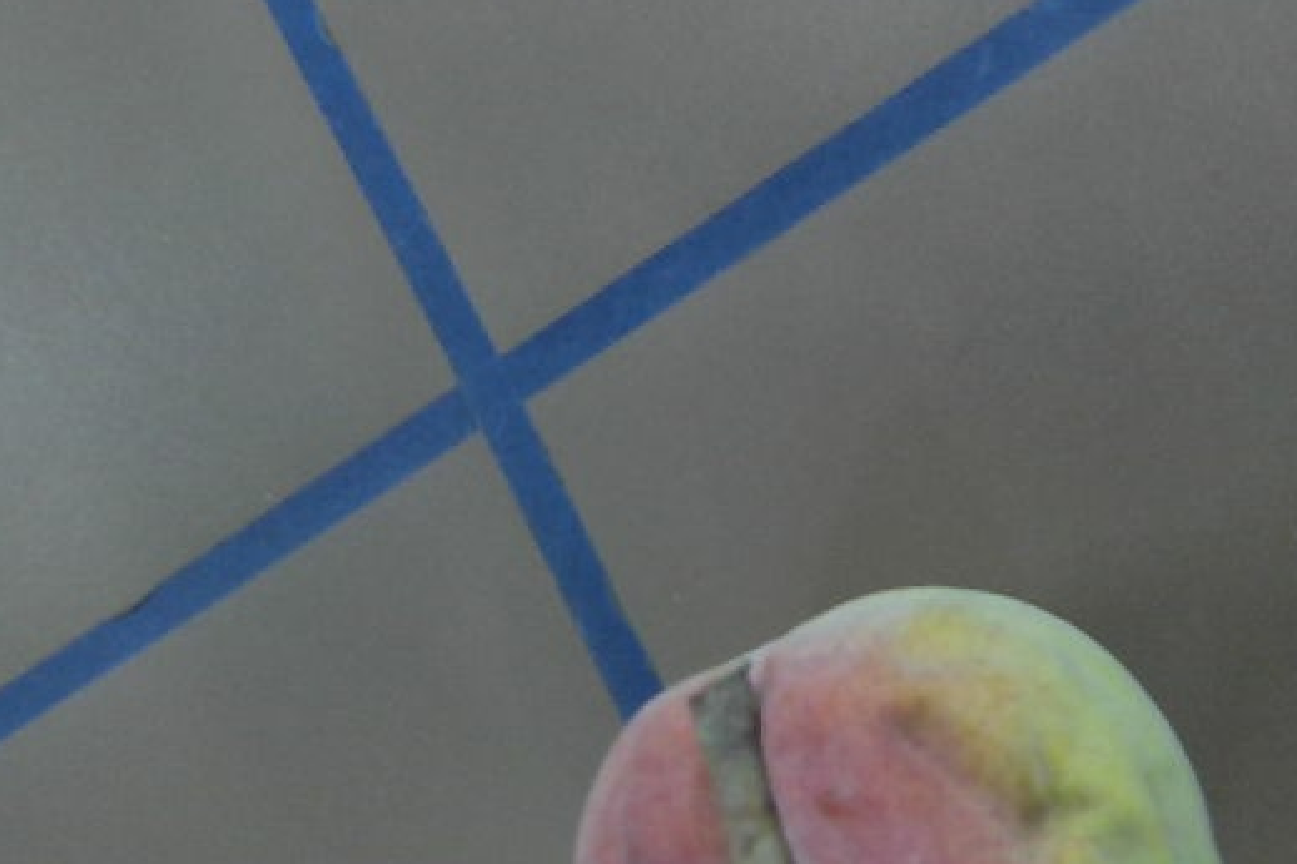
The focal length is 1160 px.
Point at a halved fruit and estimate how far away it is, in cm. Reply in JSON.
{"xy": [900, 740], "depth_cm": 13.0}
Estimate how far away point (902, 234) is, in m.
0.199
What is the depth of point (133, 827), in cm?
23.7
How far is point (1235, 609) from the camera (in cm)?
17.9
